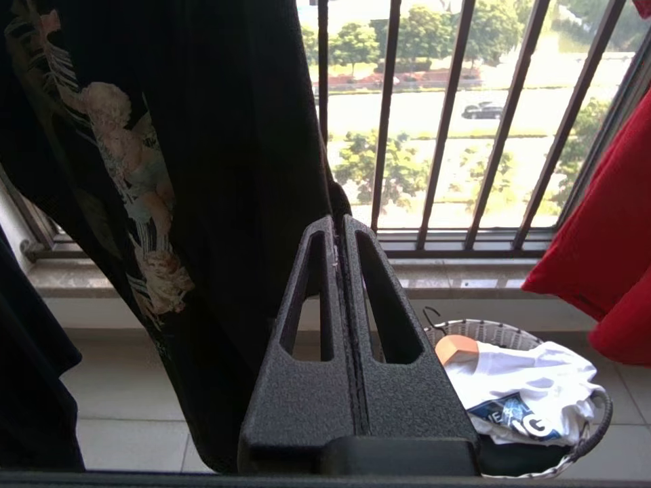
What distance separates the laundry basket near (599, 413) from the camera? About 826 millimetres.
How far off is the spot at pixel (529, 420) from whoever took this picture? About 851 millimetres.
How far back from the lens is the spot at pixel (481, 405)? About 880 millimetres.
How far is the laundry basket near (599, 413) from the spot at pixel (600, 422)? About 18 millimetres.
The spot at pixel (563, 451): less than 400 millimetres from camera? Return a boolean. False
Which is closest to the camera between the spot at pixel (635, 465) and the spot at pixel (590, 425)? The spot at pixel (590, 425).
